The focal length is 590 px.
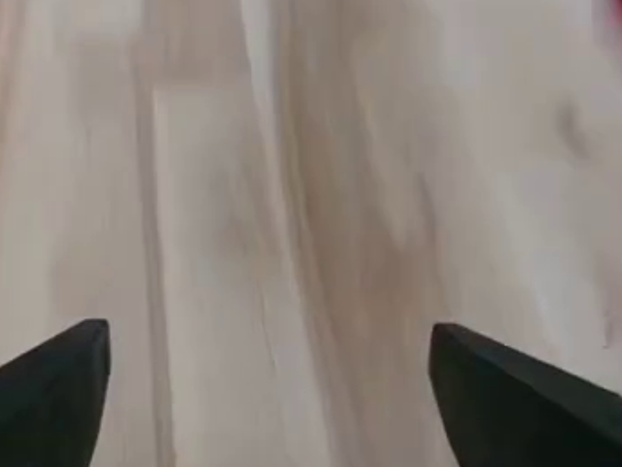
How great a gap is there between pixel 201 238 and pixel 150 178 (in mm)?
33

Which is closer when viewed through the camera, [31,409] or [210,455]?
[31,409]

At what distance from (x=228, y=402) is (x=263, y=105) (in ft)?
0.404

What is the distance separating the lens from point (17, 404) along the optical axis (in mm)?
65

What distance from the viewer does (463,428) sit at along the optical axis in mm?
99

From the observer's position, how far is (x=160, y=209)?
221 millimetres

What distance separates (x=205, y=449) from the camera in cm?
18.6

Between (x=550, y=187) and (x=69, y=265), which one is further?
(x=550, y=187)

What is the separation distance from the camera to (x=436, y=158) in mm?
246

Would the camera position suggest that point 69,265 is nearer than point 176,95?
Yes

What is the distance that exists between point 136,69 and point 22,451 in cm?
21.4

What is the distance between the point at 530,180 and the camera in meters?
0.246

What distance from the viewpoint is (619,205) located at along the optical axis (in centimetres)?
24.5

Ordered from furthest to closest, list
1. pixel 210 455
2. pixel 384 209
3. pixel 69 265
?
1. pixel 384 209
2. pixel 69 265
3. pixel 210 455

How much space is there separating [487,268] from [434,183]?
0.039 metres

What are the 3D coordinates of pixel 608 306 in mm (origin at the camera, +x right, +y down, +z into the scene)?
(104, 26, 226)

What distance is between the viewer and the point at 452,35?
276 millimetres

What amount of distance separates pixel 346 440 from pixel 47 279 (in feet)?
0.391

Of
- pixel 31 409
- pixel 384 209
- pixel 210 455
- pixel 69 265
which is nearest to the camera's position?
pixel 31 409

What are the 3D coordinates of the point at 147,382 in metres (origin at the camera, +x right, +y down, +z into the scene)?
(-0.056, 0.051, 0.192)

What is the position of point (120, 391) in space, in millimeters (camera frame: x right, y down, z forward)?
(-64, 54, 190)

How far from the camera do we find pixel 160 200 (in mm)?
223

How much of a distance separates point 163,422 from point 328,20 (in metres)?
0.189
